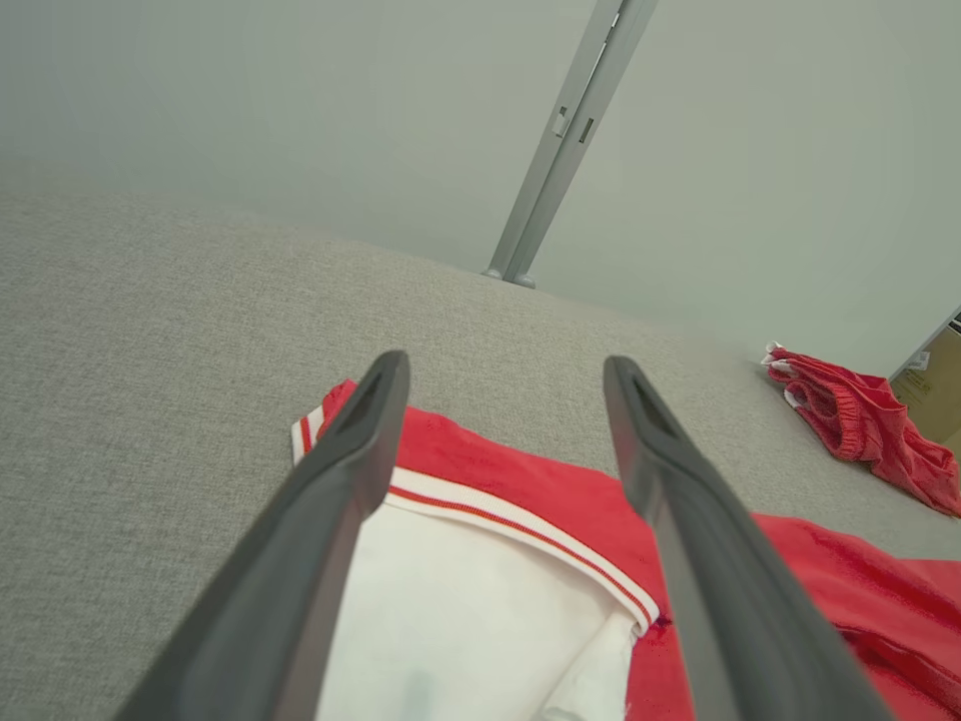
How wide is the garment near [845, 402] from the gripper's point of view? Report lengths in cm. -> 6.3 cm
